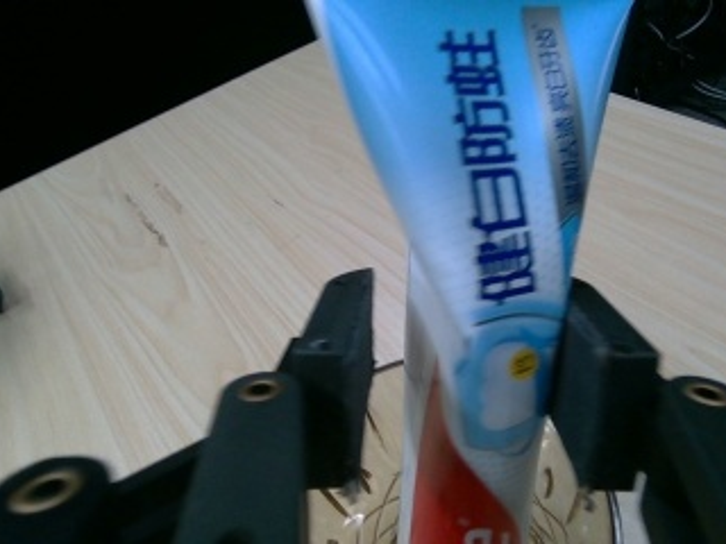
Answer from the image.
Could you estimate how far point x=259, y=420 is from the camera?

6.3 cm

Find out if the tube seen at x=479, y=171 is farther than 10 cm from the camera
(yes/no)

no

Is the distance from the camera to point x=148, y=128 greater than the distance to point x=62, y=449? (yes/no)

yes

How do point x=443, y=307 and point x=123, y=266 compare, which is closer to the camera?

point x=443, y=307

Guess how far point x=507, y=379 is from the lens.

7.9 cm

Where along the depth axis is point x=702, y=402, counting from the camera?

6.1 cm

